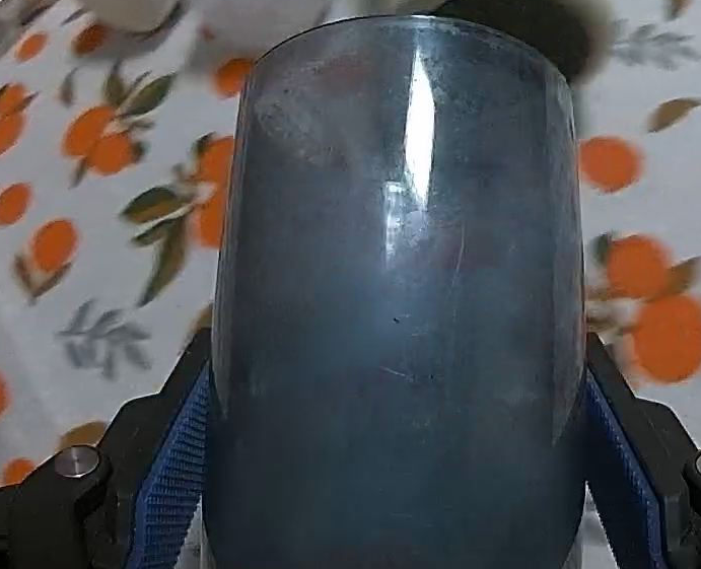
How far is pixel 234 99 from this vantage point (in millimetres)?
225

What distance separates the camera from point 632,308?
0.160 meters

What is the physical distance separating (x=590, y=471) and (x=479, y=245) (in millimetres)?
45

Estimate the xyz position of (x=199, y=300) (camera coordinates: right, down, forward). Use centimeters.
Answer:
(-4.7, 0.6, 19.1)

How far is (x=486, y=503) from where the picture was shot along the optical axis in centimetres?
7.6

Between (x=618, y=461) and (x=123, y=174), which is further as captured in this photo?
(x=123, y=174)

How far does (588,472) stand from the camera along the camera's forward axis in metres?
0.097

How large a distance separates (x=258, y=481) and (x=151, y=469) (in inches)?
0.60

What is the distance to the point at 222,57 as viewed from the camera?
23.7 cm

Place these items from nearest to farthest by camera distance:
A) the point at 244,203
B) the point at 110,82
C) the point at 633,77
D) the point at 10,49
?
the point at 244,203
the point at 633,77
the point at 110,82
the point at 10,49

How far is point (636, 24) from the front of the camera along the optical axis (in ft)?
0.657

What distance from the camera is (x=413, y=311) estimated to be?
0.081 m

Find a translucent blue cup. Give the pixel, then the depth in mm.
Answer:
(403, 318), 81 mm

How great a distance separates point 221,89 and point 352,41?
15.1 centimetres

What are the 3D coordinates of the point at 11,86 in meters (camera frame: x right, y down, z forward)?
(-0.170, -0.090, 0.265)

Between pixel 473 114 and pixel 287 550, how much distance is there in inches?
2.63

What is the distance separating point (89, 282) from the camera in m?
0.203

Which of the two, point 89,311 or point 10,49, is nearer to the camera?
point 89,311
